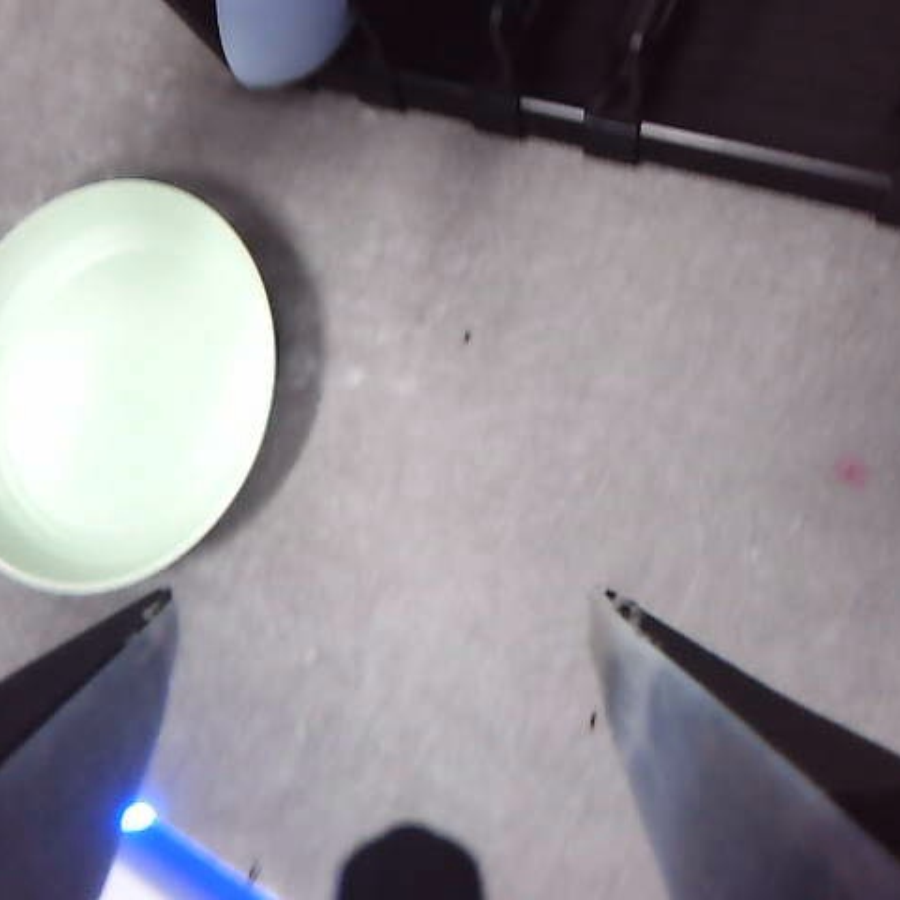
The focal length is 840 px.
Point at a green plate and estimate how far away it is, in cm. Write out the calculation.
Position in the image: (107, 366)
Edges: (104, 182), (104, 589)
Span in the image = 589 - 182 = 407 px
Actual span: about 20.2 cm
Distance = focal length * actual span / span in the image = 840 * 20.2 / 407 = 41.7 cm
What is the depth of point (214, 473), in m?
0.405
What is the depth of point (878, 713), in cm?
30.0
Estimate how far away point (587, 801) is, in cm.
32.9
